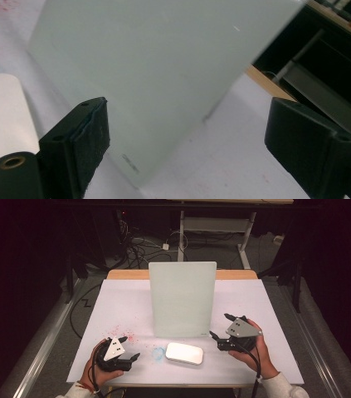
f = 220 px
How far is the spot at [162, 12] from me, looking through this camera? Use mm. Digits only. 174
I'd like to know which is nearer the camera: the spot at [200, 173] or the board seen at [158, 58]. board seen at [158, 58]
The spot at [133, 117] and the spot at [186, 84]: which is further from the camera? spot at [133, 117]
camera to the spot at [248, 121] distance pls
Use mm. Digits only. 333
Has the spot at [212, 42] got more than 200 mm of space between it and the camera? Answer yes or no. No
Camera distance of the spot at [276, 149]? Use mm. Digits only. 90
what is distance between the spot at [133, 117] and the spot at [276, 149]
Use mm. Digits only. 129
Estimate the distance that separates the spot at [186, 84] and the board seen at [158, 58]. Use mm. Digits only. 31
